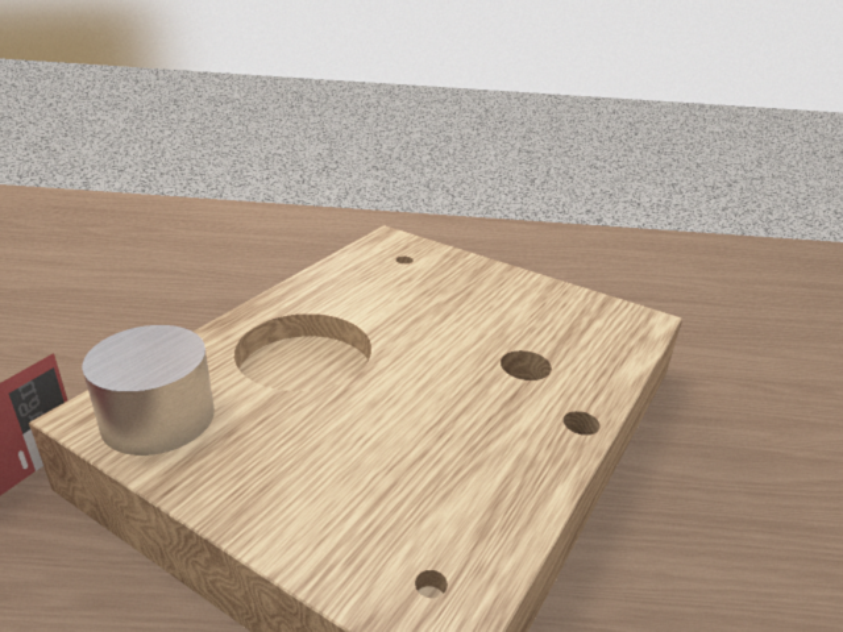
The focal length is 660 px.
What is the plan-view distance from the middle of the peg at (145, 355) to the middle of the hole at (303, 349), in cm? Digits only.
6.2
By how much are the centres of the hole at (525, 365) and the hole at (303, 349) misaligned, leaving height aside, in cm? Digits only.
9.0
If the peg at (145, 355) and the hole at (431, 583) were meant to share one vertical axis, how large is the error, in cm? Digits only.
11.2
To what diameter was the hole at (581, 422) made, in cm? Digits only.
1.3
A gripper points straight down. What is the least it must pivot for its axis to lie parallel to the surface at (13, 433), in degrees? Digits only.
0
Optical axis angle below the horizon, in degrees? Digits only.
32
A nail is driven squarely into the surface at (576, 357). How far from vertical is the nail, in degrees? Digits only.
0
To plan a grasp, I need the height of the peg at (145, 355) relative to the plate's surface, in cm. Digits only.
2.6
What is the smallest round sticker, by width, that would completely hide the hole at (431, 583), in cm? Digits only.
0.9
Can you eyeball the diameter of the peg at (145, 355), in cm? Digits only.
3.7
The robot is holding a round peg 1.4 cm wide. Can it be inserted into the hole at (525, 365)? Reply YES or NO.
YES.
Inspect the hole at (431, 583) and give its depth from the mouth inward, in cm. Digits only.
0.7
